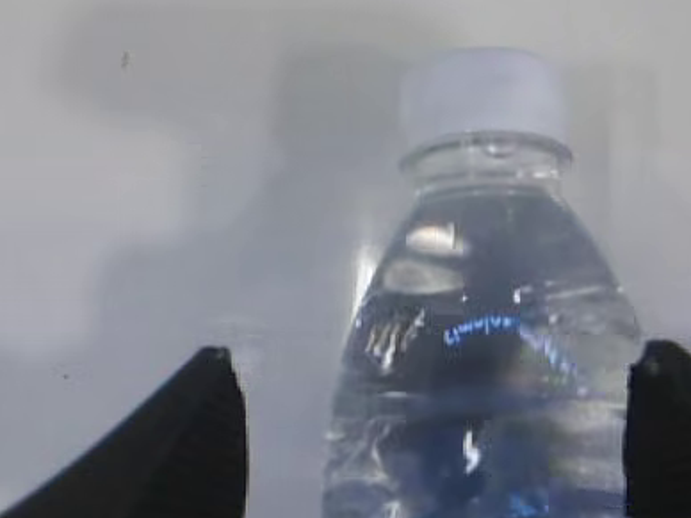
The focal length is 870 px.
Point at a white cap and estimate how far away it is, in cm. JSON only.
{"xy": [531, 105], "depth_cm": 19.8}
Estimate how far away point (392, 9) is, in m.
0.21
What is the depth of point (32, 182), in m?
0.19
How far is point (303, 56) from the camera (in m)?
0.20
